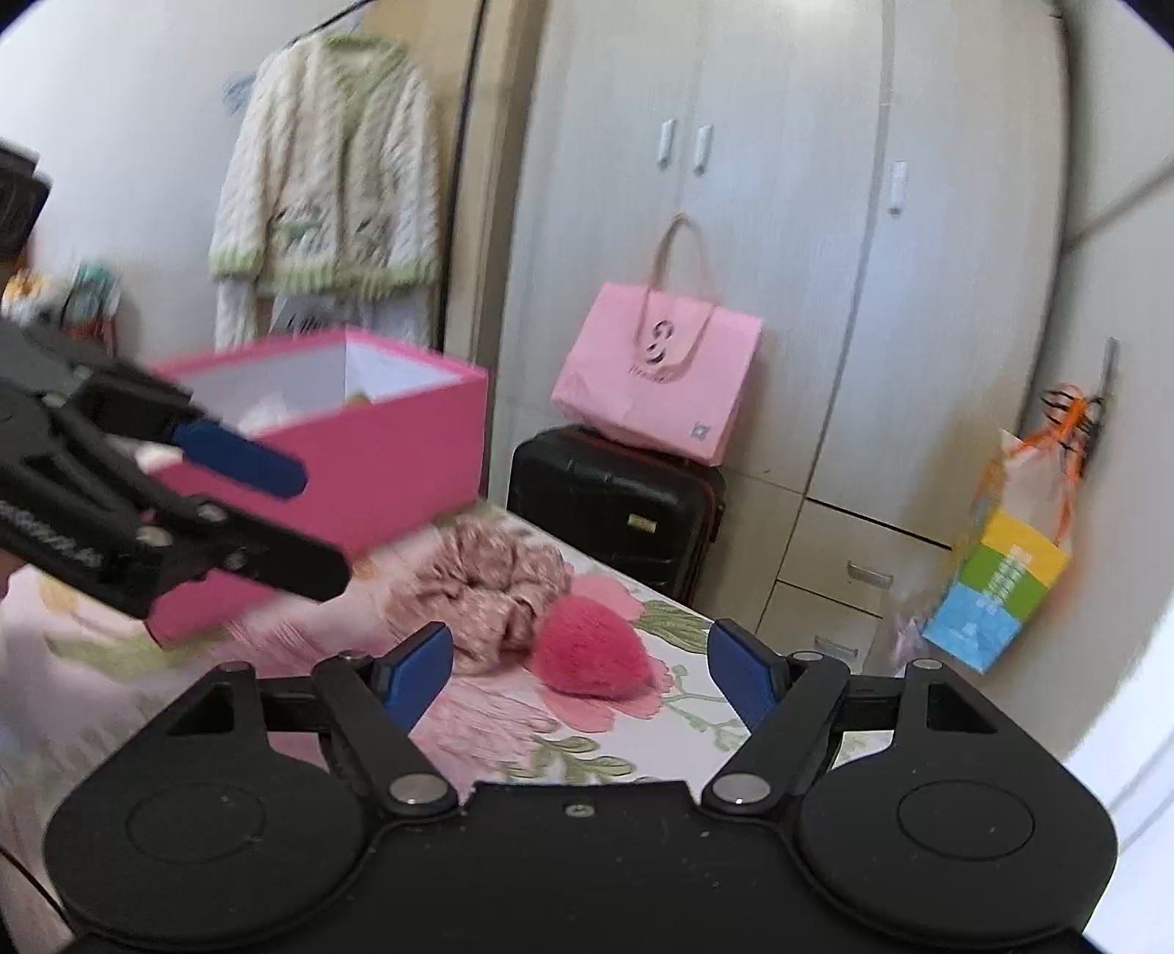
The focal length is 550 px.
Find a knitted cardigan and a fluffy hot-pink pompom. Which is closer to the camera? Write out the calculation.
Knitted cardigan: at (328, 200), depth ≈ 96.1 cm
Fluffy hot-pink pompom: at (585, 647), depth ≈ 27.6 cm
Comparison: 27.6 < 96.1
Closer to the camera: fluffy hot-pink pompom
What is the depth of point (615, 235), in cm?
95.6
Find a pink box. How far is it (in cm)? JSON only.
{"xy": [397, 461], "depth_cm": 35.6}
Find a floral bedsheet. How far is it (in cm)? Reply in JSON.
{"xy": [536, 726], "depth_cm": 25.9}
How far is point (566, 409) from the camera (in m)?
0.98
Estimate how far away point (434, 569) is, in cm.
30.0
